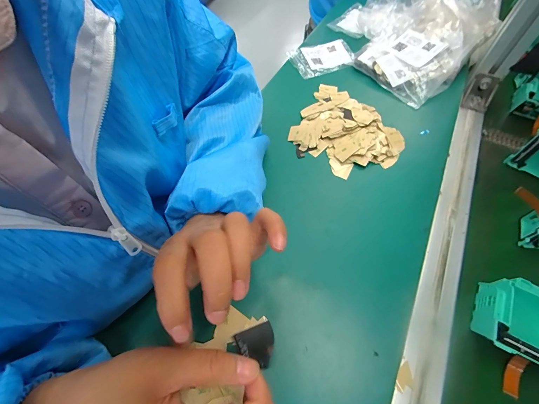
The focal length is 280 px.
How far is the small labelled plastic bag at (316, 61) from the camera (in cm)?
50.9
